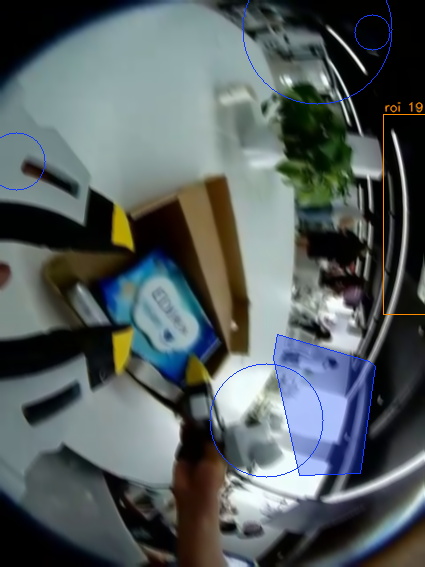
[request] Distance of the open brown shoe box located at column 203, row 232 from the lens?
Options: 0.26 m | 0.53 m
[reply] 0.26 m
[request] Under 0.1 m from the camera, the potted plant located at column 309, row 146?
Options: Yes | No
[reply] No
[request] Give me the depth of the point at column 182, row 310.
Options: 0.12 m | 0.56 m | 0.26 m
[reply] 0.26 m
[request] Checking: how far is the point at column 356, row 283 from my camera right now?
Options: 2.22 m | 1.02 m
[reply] 2.22 m
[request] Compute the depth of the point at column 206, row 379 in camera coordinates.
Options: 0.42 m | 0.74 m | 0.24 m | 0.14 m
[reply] 0.24 m
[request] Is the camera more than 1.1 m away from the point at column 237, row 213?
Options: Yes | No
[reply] No
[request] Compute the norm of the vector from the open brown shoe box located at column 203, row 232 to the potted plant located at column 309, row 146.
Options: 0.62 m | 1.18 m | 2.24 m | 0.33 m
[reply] 0.33 m
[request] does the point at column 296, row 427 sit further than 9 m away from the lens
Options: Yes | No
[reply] No
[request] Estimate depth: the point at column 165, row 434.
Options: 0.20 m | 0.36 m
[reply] 0.36 m
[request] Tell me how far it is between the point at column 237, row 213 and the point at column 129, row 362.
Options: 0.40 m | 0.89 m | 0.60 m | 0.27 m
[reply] 0.40 m
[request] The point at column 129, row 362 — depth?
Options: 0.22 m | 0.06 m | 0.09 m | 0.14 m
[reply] 0.22 m
